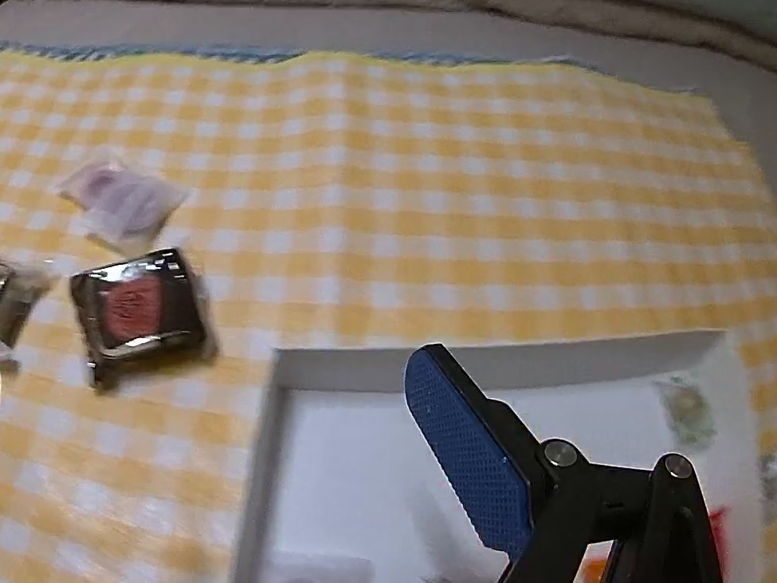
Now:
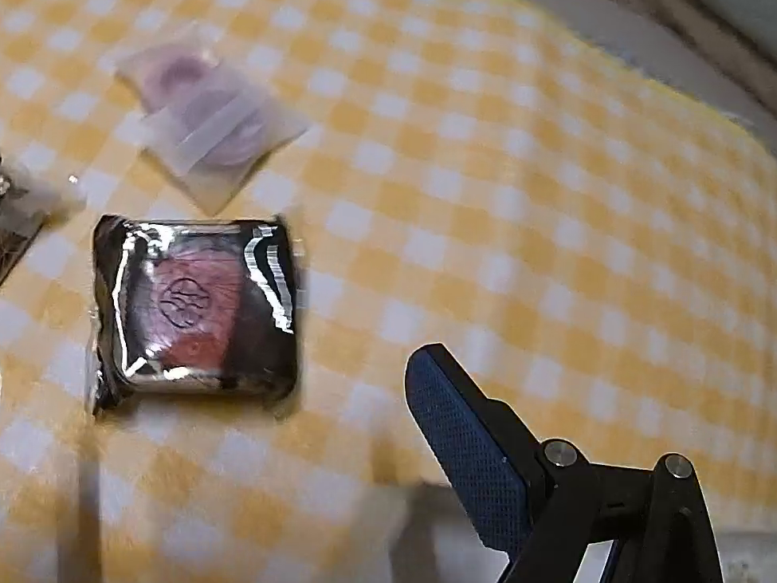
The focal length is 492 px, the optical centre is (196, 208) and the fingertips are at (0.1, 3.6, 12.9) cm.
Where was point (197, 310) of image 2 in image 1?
[137, 307]
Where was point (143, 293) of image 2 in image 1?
[104, 307]
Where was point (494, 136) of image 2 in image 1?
[317, 156]
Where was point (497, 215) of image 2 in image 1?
[326, 206]
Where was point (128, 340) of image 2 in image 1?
[102, 333]
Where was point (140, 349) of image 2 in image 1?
[110, 338]
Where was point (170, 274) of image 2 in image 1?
[117, 292]
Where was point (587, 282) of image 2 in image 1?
[408, 226]
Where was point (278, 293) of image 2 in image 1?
[181, 287]
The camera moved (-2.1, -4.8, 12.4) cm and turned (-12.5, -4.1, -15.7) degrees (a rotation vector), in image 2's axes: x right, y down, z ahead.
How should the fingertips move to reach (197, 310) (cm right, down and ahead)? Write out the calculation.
Match in image 1: (137, 307)
Lens distortion: small
With the camera's turn undone = (137, 307) rotated by (12.5, 4.1, 15.7) degrees = (163, 185)
Shift in y = 185 - 310 = -125 px
Pixels from centre = 185 - 208 = -23 px
Depth = (focal length * move down - pixels from centre * move ahead) / shift = (492 * (-4.8) - (-23) * 12.4) / (-125) = (-2361.6 - (-285.2)) / (-125) = -2076.4 / (-125) = 16.6 cm
Right of the camera = (x - centre x) * depth / focal length = (197 - 196) * 16.6 / 492 = 0.0 cm
Down from the camera = (y - centre y) * depth / focal length = (310 - 208) * 16.6 / 492 = 3.4 cm
From the fingertips = (right, down, depth) - fingertips = (0.0, 3.4, 16.6) - (0.1, 3.6, 12.9) = (-0.1, -0.2, 3.7) cm
Would the fingertips close on that exact spot? no
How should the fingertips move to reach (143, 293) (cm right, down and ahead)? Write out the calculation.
Match in image 1: (104, 307)
Lens distortion: small
With the camera's turn undone = (104, 307) rotated by (12.5, 4.1, 15.7) degrees = (133, 176)
Shift in y = 176 - 293 = -117 px
Pixels from centre = 176 - 208 = -32 px
Depth = (focal length * move down - pixels from centre * move ahead) / shift = (492 * (-4.8) - (-32) * 12.4) / (-117) = (-2361.6 - (-396.8)) / (-117) = -1964.8 / (-117) = 16.8 cm
Right of the camera = (x - centre x) * depth / focal length = (143 - 196) * 16.8 / 492 = -1.8 cm
Down from the camera = (y - centre y) * depth / focal length = (293 - 208) * 16.8 / 492 = 2.9 cm
From the fingertips = (right, down, depth) - fingertips = (-1.8, 2.9, 16.8) - (0.1, 3.6, 12.9) = (-1.9, -0.7, 3.9) cm
Would the fingertips close on that exact spot? no
